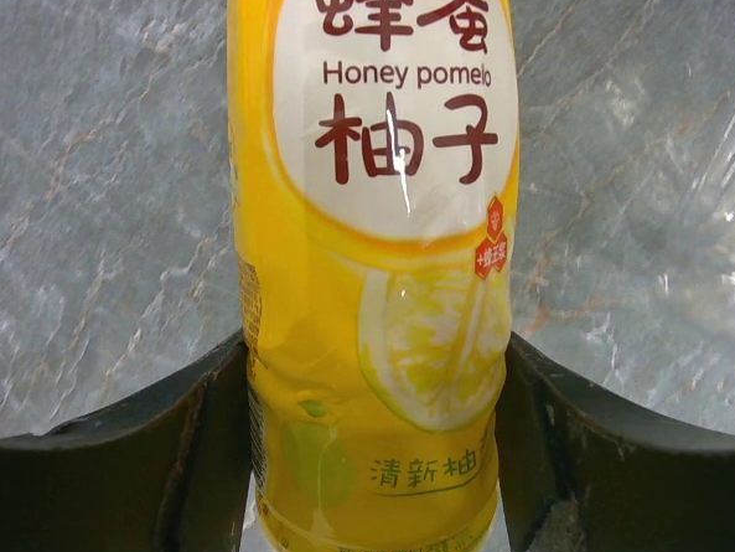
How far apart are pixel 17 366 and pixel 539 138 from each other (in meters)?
0.222

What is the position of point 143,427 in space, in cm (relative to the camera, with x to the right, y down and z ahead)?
(-3.2, 2.2, 7.0)

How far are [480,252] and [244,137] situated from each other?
0.048 meters

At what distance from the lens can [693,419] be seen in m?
0.156

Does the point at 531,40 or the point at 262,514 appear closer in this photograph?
the point at 262,514

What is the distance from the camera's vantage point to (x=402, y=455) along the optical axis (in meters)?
0.091

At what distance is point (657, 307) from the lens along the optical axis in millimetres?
146

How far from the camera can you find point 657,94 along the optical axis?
0.127m

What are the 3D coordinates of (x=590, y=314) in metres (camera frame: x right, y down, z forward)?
(0.071, 0.012, 0.151)

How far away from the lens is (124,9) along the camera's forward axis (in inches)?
5.79

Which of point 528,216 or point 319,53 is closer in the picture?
point 319,53

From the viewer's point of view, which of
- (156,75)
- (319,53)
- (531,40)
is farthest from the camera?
(156,75)

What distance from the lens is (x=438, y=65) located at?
0.263 ft

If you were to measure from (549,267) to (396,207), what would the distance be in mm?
84

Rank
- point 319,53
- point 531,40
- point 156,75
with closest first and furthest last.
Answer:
point 319,53, point 531,40, point 156,75

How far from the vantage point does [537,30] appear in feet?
0.417

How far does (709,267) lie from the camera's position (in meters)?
0.139

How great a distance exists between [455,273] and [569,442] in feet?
0.112

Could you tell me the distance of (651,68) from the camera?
0.125 meters

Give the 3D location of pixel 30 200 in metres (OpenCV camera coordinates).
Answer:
(-0.121, -0.027, 0.177)

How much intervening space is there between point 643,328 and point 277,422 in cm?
11.8

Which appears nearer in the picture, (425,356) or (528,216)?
(425,356)

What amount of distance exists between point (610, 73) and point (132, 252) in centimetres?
16.4
